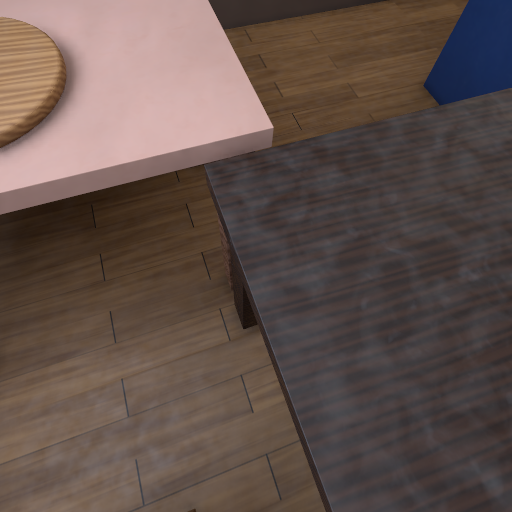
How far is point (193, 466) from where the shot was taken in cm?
98.4

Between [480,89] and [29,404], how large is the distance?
2131 millimetres

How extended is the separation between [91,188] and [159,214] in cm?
78.7

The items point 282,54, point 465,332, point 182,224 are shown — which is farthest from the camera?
point 282,54

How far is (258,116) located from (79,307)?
0.956 meters

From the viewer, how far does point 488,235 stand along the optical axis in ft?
1.593

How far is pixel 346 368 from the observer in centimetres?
39.7

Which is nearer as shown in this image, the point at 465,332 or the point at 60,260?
the point at 465,332

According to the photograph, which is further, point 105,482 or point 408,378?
point 105,482

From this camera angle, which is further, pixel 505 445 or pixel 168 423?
pixel 168 423

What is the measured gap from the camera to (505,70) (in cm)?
134.8

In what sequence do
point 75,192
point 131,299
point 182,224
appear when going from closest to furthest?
point 75,192
point 131,299
point 182,224

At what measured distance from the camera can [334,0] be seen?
1999 mm

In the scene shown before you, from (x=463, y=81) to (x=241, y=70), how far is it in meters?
1.381

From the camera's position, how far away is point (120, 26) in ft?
2.386

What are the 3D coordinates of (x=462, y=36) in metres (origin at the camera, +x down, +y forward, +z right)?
(-0.977, 1.478, 0.919)

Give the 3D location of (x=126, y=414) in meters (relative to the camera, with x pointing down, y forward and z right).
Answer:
(0.495, 1.038, -0.405)

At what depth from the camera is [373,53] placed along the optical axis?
187.4 centimetres

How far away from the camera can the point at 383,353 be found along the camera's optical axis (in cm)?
40.6

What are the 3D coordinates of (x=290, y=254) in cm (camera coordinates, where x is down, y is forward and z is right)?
(-0.2, 46.2, 4.8)

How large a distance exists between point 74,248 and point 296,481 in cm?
111.6

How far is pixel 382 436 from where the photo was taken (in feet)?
1.203

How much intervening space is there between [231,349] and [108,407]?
1.383ft
